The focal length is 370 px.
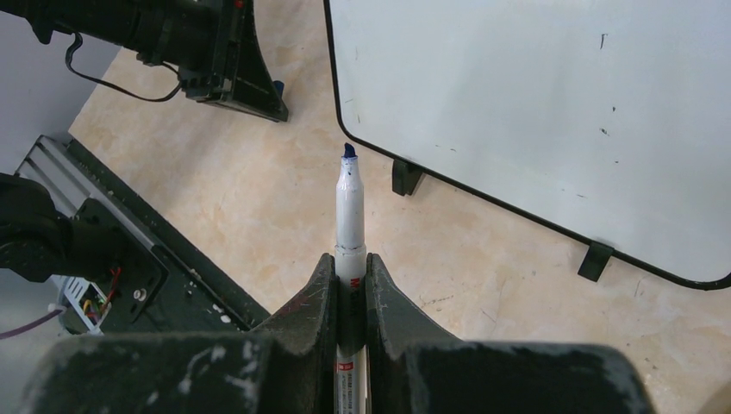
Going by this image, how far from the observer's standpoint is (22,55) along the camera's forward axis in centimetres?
54.5

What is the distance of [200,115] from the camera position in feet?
1.550

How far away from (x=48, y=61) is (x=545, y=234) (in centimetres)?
73.3

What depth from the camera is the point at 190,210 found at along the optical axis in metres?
0.436

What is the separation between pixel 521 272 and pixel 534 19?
0.582 ft

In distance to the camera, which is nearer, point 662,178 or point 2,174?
point 662,178

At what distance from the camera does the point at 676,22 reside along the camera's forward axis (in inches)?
6.21

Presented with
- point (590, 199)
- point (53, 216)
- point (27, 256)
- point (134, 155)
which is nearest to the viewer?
point (590, 199)

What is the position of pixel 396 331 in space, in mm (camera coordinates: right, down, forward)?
(6, 24, 74)

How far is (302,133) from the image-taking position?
40.2 centimetres

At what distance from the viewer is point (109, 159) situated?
20.61 inches

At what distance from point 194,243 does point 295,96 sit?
0.202 metres

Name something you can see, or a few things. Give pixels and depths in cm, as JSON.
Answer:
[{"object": "whiteboard", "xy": [534, 113], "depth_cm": 22.1}, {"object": "uncapped white marker", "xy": [351, 216], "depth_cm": 11.1}]

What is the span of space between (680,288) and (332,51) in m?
0.302

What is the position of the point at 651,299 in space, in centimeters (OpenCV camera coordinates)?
(19.4, 6.1, 25.0)

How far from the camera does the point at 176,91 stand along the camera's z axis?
459 millimetres

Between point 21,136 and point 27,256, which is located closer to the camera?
point 27,256

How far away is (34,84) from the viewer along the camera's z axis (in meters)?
0.569
